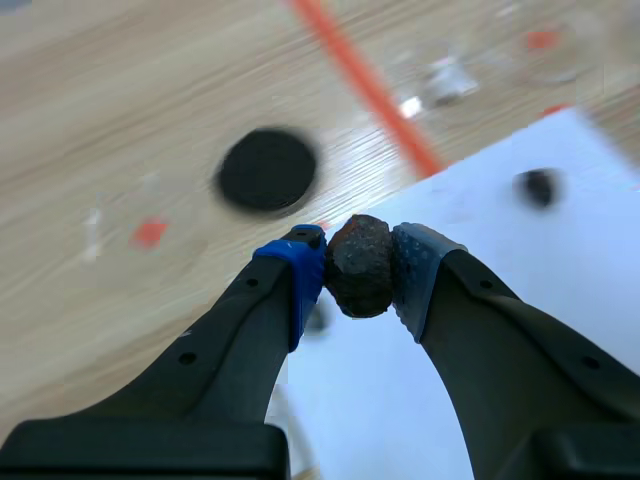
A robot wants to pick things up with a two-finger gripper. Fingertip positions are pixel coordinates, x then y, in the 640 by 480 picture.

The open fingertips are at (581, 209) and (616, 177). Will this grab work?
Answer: No

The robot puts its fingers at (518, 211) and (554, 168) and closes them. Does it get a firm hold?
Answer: Yes

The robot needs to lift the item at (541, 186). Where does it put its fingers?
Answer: [[520, 205], [554, 173]]

